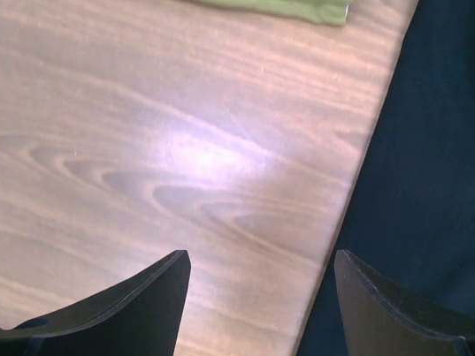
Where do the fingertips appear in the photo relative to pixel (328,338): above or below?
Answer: above
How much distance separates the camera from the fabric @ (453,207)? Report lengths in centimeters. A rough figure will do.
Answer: around 23cm
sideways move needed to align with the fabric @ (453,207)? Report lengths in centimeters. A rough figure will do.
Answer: 13cm to the right
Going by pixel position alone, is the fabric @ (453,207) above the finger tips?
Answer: yes
